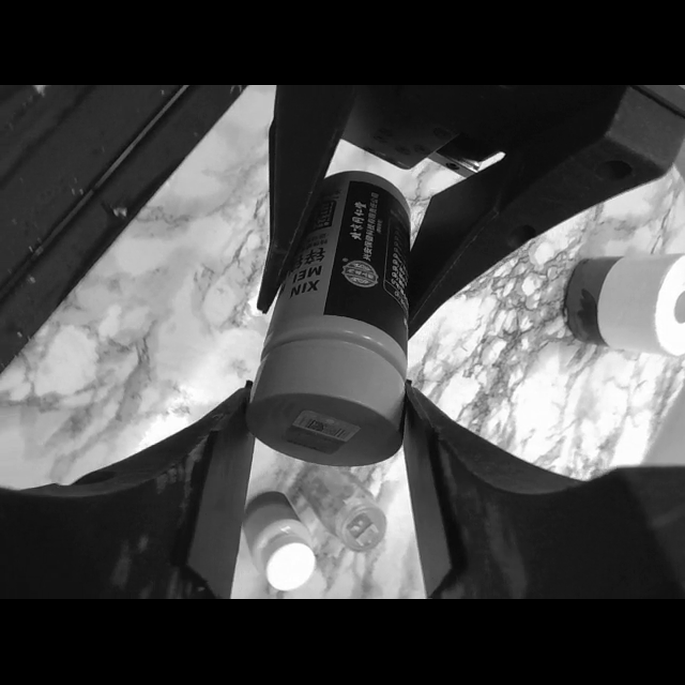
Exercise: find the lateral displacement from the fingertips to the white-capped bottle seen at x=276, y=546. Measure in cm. left 4.7
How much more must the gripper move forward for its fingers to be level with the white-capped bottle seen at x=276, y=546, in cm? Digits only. 0.8
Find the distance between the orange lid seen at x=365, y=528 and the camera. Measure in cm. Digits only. 33.3
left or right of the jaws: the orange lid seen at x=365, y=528 right
